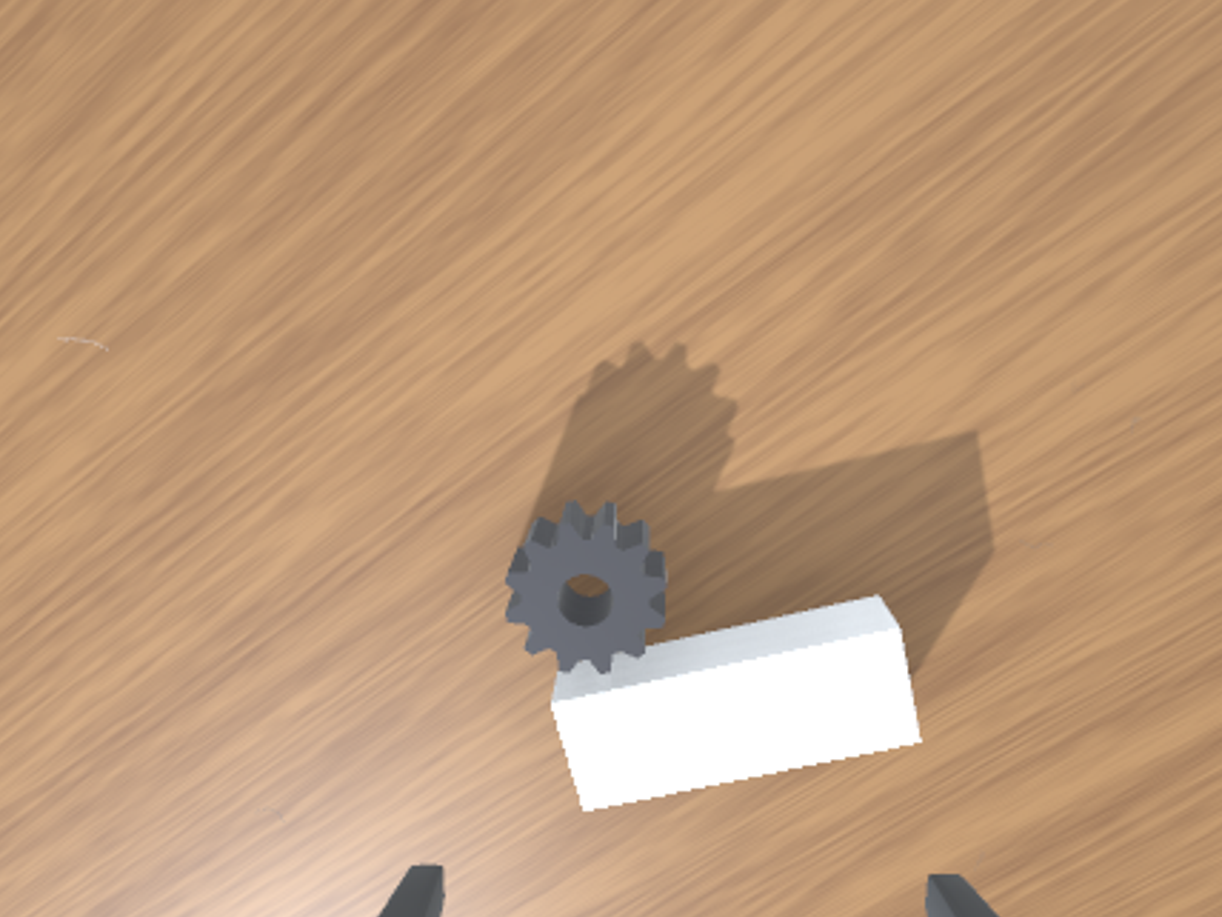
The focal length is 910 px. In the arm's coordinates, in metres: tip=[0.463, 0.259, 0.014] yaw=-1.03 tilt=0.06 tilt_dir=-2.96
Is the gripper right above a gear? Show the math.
Gear: at (581, 612)
Going straight down, the gripper lands at: (667, 594)
Gap right in the image ≈ -0.022 m
Gap up in the image ≈ -0.001 m
Image right, in the arm's axes = (cos(yaw), sin(yaw)) = (cos(-1.03), sin(-1.03)) = (0.515, -0.857)
Image up, in the arm's axes = (-sin(yaw), cos(yaw)) = (0.857, 0.515)
Move = gap right × image right + gap up × image up = -0.022 × (0.515, -0.857) + (-0.001) × (0.857, 0.515) = (-0.012, 0.018) m
Target = tip + move = (0.463, 0.259) + (-0.012, 0.018) = (0.451, 0.277) m
Length of the move = √((-0.012)² + 0.018²) = 0.022 m
Lined up (within 0.02 m)? 0.022 ≥ 0.02, so no
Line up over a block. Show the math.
Block: at (738, 704)
Going straight down, the gripper lands at: (667, 594)
Gap right in the image ≈ 0.016 m
Gap up in the image ≈ -0.019 m
Image right, in the arm's axes = (cos(yaw), sin(yaw)) = (cos(-1.03), sin(-1.03)) = (0.515, -0.857)
Image up, in the arm's axes = (-sin(yaw), cos(yaw)) = (0.857, 0.515)
Move = gap right × image right + gap up × image up = 0.016 × (0.515, -0.857) + (-0.019) × (0.857, 0.515) = (-0.008, -0.023) m
Target = tip + move = (0.463, 0.259) + (-0.008, -0.023) = (0.455, 0.236) m
Length of the move = √((-0.008)² + (-0.023)²) = 0.024 m
Already lined up (within 0.02 m)? 0.024 ≥ 0.02, so no
